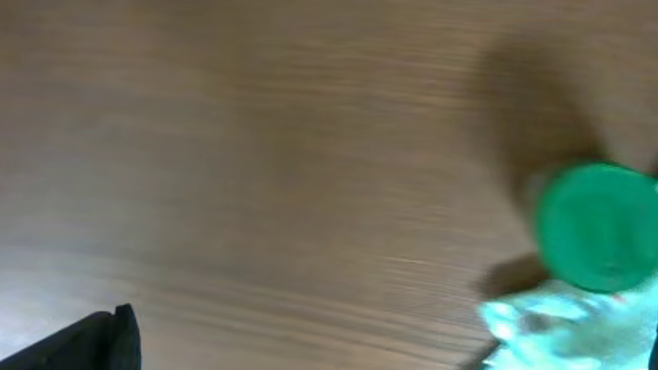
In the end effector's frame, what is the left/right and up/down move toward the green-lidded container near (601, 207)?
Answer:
Right: 108 mm; down: 56 mm.
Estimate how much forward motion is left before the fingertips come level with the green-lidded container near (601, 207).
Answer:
About 149 mm.
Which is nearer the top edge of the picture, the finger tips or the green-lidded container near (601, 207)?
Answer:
The green-lidded container near (601, 207).
